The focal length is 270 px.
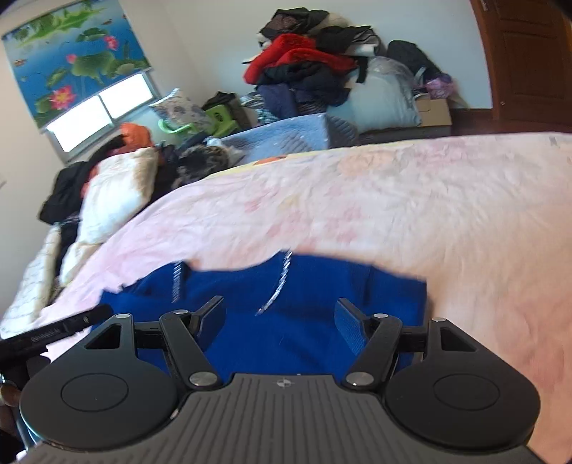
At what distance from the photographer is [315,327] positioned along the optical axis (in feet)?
0.702

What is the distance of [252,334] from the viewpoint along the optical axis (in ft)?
0.771

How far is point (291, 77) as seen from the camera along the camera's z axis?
1305 millimetres

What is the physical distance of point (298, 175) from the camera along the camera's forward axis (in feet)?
1.489

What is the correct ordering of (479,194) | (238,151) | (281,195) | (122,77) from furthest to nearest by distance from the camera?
(122,77) → (238,151) → (281,195) → (479,194)

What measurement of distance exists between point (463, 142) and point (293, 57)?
129.0 cm

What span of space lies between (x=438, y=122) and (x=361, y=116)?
525 mm

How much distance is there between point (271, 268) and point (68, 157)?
2.222m

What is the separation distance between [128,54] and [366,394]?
284.8 centimetres

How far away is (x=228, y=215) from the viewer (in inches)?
17.28

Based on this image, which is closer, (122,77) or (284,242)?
(284,242)

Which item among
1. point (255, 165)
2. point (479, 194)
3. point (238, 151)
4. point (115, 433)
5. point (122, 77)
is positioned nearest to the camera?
point (115, 433)

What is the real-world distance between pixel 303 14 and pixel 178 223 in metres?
1.583

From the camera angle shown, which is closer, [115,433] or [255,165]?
[115,433]

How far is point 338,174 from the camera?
40.6 cm

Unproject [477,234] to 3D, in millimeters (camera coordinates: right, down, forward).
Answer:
(194, -5, 215)

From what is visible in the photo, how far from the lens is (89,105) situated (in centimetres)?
159.7

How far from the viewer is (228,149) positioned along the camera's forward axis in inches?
30.04

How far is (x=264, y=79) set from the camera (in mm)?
1421

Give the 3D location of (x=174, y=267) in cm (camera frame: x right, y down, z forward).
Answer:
(-15.7, 4.2, 36.4)

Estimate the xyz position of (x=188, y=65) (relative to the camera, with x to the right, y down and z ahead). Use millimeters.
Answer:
(-1012, -1856, 2273)

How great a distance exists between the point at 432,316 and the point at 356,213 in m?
0.167

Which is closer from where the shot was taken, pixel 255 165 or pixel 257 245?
pixel 257 245
